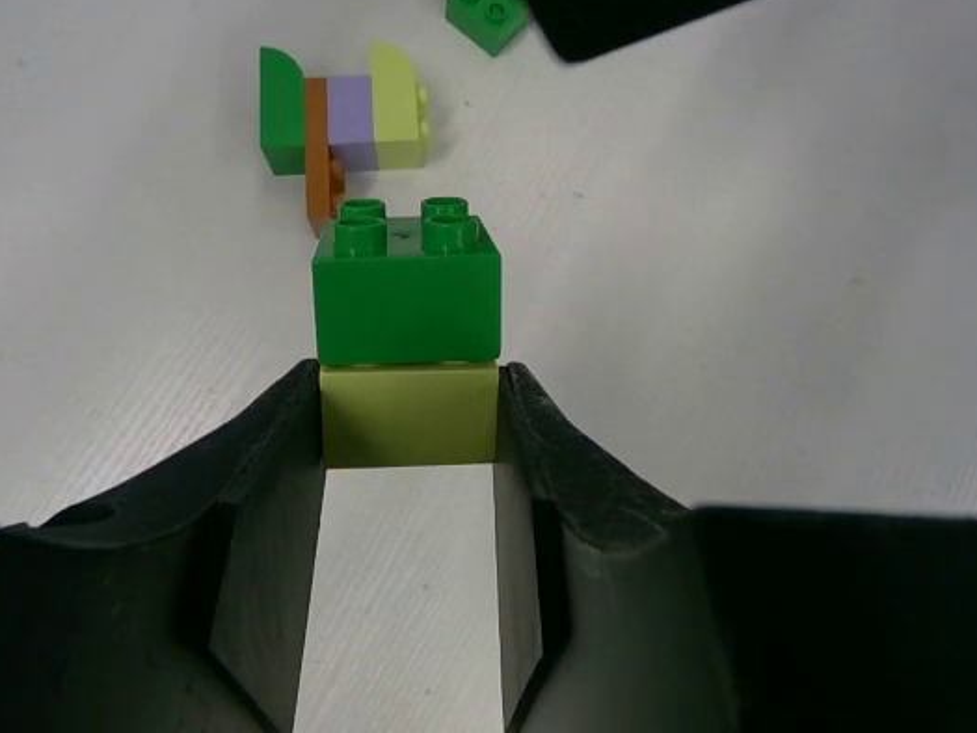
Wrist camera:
Operator: the depth at the yellow brick located at (428, 415) (inches)? Format: JSON
Robot: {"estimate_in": 5.0}
Operator: Would you say the green lego located at (486, 6) is left or right of the gripper? Format: JSON
Robot: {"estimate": "right"}
Operator: The green brick located at (408, 287) closer than 2 inches to the fingertips? Format: JSON
Robot: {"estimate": true}
Operator: Distance the end effector must still advance to draw even with the green lego located at (486, 6) (inches)? Format: JSON
Robot: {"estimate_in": 9.0}
